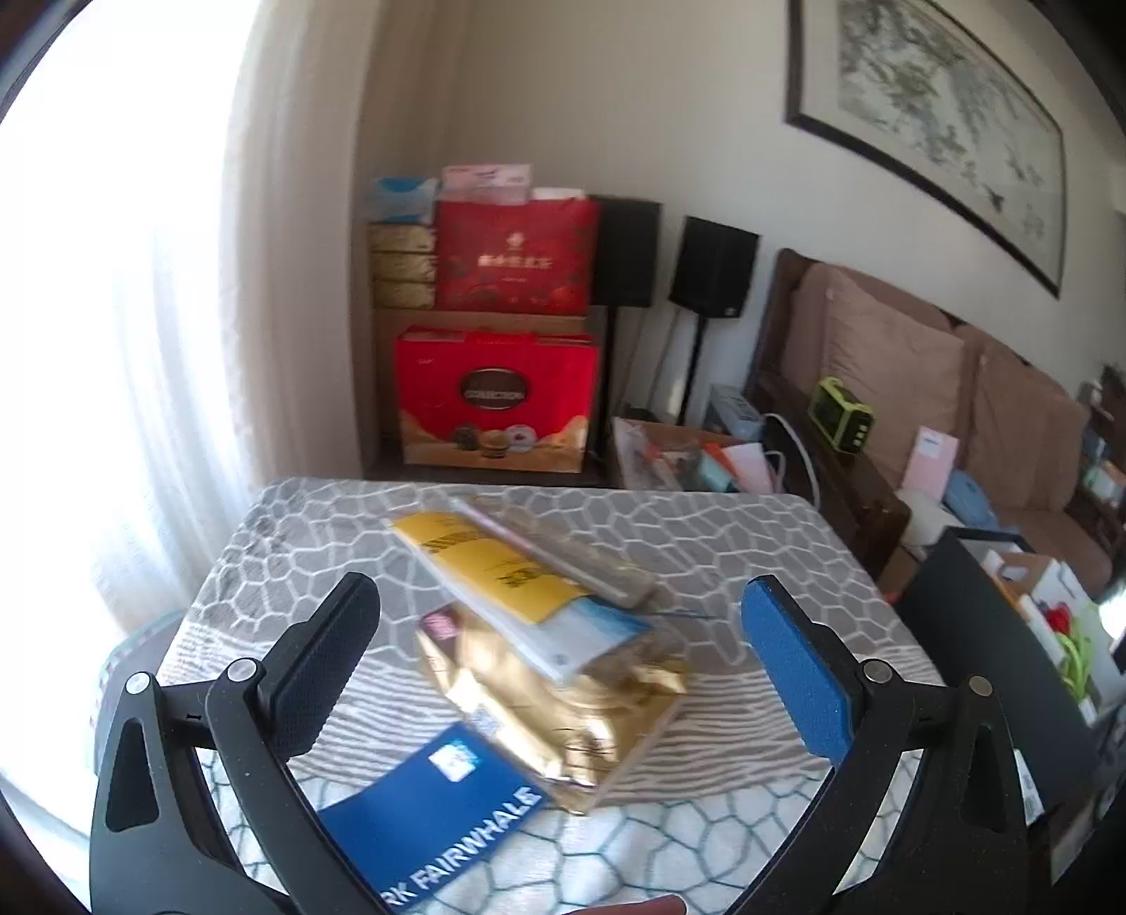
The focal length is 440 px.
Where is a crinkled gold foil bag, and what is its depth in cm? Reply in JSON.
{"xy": [576, 735], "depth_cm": 17.1}
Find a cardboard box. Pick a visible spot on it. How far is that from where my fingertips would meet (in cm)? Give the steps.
Where the fingertips would meet: pixel (558, 567), depth: about 13.1 cm
Cardboard box: pixel (483, 398), depth: about 71.3 cm
Ahead = object depth - fingertip depth = 71.3 - 13.1 = 58.2 cm
Right of the fingertips: about -12.7 cm
Down from the fingertips: about -12.7 cm
Straight-line distance = sqrt(ahead^2 + right^2 + down^2) = sqrt(58.2^2 + (-12.7)^2 + (-12.7)^2) = 60.9 cm
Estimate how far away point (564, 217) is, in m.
0.665
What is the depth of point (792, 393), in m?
0.913
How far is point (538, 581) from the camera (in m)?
0.253
